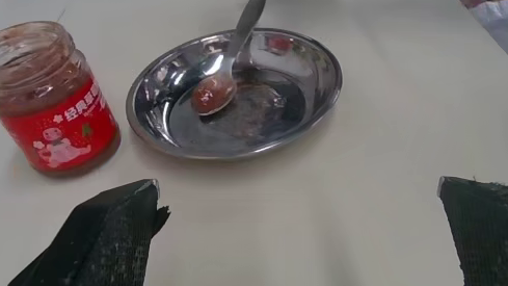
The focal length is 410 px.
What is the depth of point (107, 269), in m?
0.070
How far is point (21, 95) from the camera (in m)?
0.217
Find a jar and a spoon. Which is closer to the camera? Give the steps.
Jar: pixel (42, 96), depth ~ 22.0 cm
Spoon: pixel (234, 53), depth ~ 31.3 cm
Compare the depths: 22.0 < 31.3
Answer: jar
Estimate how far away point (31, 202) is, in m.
0.247
